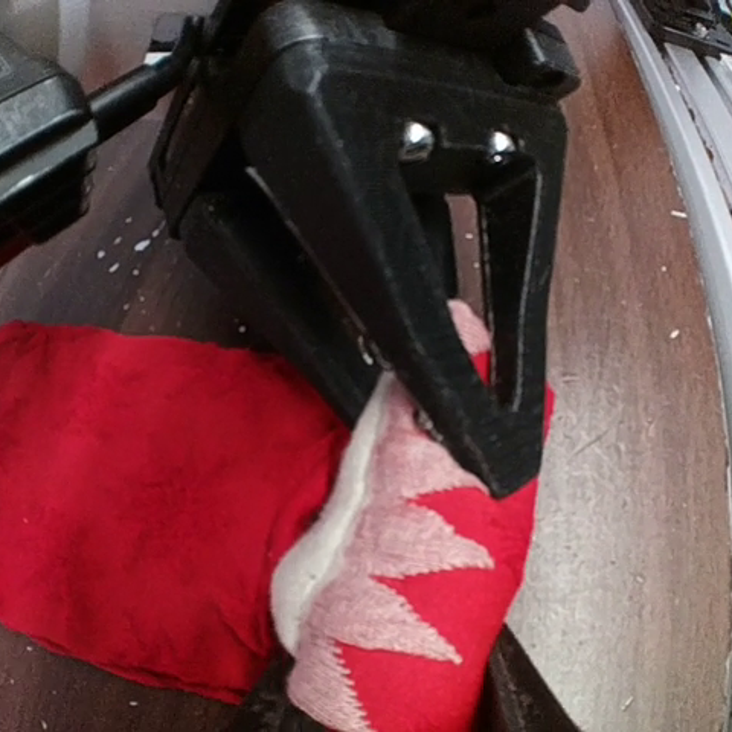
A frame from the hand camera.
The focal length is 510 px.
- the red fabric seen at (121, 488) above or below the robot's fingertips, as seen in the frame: Above.
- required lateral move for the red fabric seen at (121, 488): Left.
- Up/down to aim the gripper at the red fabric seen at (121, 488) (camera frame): Up.
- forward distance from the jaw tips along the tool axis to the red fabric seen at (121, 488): 2.2 centimeters.
